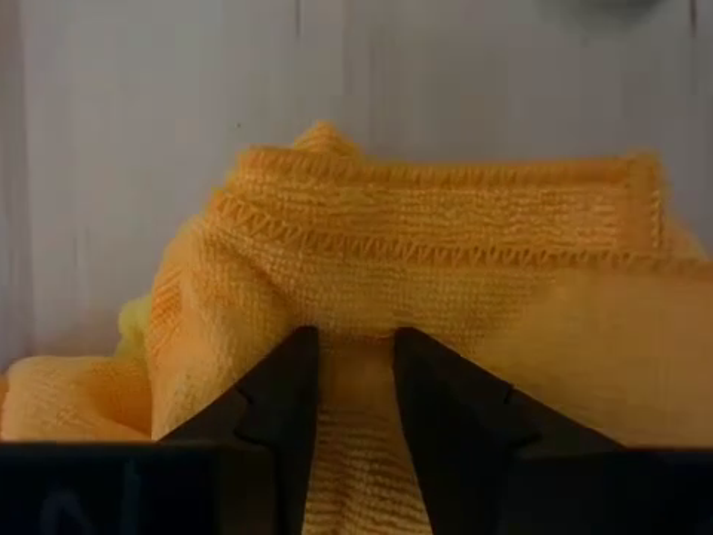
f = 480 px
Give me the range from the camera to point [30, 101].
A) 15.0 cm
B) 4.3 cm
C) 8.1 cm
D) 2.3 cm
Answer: A)
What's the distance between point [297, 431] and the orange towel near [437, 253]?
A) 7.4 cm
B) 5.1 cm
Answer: B)
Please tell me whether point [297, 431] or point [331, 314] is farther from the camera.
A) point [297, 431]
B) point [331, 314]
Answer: B)
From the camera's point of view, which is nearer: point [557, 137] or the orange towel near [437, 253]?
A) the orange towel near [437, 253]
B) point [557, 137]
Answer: A)
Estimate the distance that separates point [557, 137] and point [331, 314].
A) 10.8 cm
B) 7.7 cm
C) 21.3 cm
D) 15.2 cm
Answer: B)
